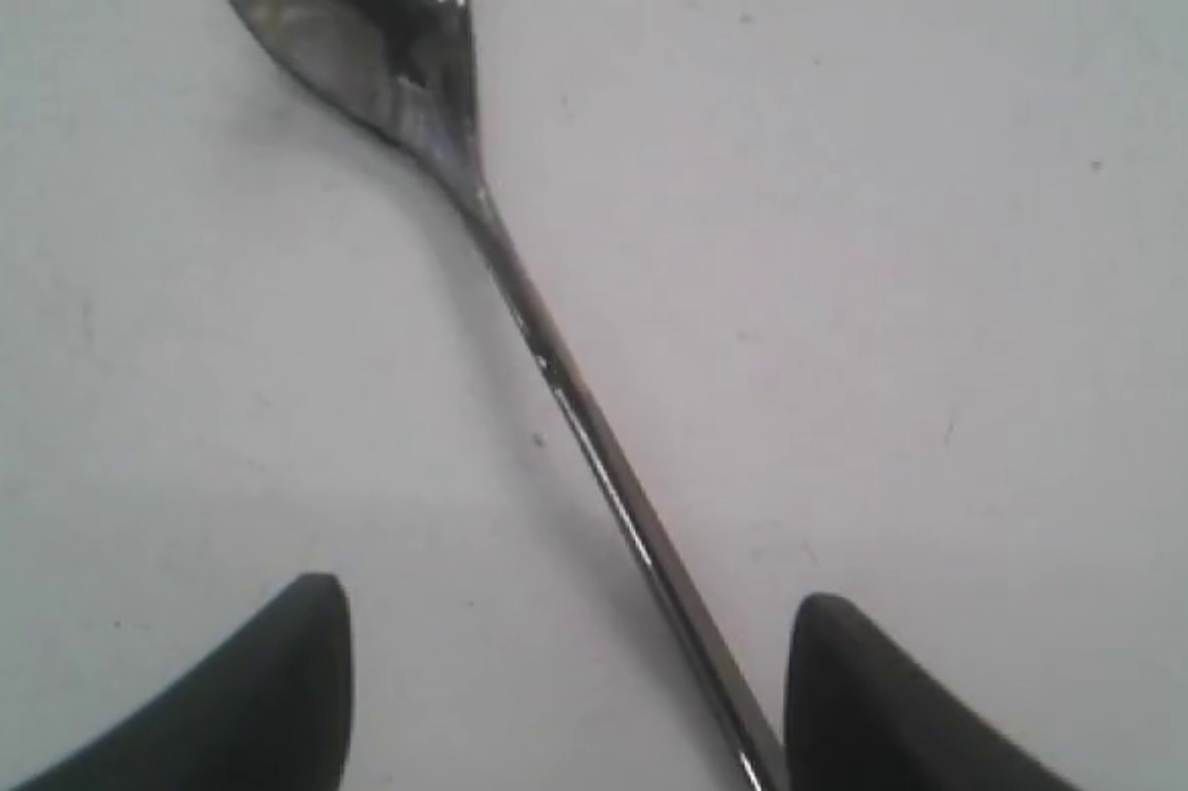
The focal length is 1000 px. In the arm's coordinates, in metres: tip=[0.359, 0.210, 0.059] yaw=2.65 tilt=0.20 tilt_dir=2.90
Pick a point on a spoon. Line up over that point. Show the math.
Spoon: pixel (391, 61)
Where the gripper would land: (514, 526)
Error right in the picture ≈ -0.018 m
Error up in the picture ≈ 0.074 m
Picture right, in the arm's axes = (cos(yaw), sin(yaw)) = (cos(2.65), sin(2.65)) = (-0.882, 0.472)
Picture up, in the arm's axes = (-sin(yaw), cos(yaw)) = (-0.472, -0.882)
Move = error right * picture right + error up * picture up = -0.018 * (-0.882, 0.472) + 0.074 * (-0.472, -0.882) = (-0.019, -0.074) m
Goal = tip + move = (0.359, 0.210) + (-0.019, -0.074) = (0.340, 0.136) m
Distance to move = sqrt((-0.019)^2 + (-0.074)^2) = 0.076 m
Lined up to begin with (within 0.02 m)? 0.076 >= 0.02, so no
